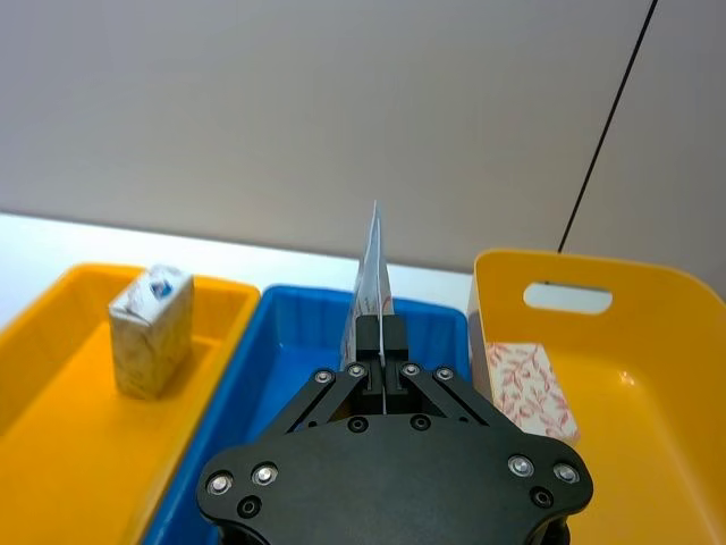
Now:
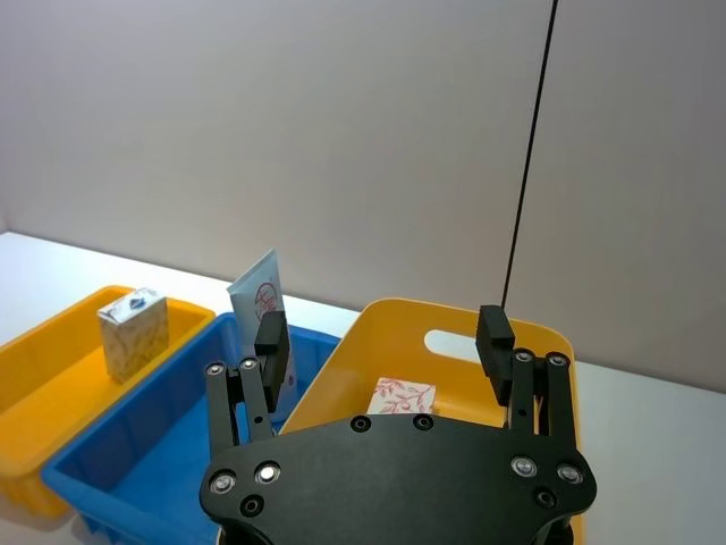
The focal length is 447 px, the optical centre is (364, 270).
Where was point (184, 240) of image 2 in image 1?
[149, 190]
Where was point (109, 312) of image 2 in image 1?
[129, 308]
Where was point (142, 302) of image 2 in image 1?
[167, 287]
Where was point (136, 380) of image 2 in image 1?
[202, 402]
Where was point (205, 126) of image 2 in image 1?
[186, 27]
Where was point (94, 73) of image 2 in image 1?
out of view
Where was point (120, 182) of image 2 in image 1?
[42, 112]
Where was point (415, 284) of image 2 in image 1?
[465, 227]
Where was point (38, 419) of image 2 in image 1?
[32, 474]
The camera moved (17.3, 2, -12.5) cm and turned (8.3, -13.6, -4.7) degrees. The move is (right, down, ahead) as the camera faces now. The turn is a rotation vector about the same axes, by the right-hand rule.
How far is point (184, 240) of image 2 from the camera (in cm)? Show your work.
Match in image 1: (149, 190)
Lens distortion: small
Without the rotation = (149, 190) rotated by (-8.3, 13.6, 4.7) degrees = (275, 248)
Disparity in x = 275 - 184 = 91 px
Pixels from centre = 275 - 364 = -89 px
Depth = (focal length * move right - pixels from centre * move ahead) / disparity = (447 * 17.3 - (-89) * (-12.5)) / 91 = (7733.1 - 1112.5) / 91 = 6620.6 / 91 = 72.8 cm
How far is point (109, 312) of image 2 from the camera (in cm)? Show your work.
Match in image 1: (129, 308)
Lens distortion: small
Without the rotation = (129, 308) rotated by (-8.3, 13.6, 4.7) degrees = (244, 354)
Disparity in x = 244 - 109 = 135 px
Pixels from centre = 244 - 364 = -120 px
Depth = (focal length * move right - pixels from centre * move ahead) / disparity = (447 * 17.3 - (-120) * (-12.5)) / 135 = (7733.1 - 1500) / 135 = 6233.1 / 135 = 46.2 cm
